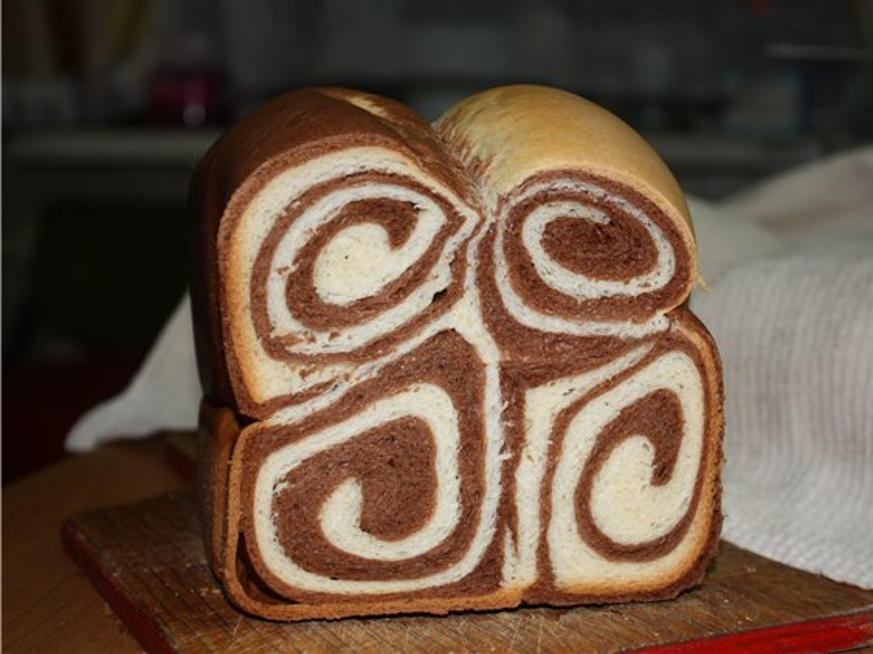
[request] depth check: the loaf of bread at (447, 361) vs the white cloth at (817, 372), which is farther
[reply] white cloth
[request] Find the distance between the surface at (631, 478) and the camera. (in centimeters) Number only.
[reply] 58.2
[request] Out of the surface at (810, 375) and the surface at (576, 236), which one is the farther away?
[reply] surface at (810, 375)
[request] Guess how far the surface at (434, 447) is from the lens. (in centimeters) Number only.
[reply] 57.1
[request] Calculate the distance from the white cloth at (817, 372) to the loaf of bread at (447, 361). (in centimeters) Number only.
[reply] 16.8
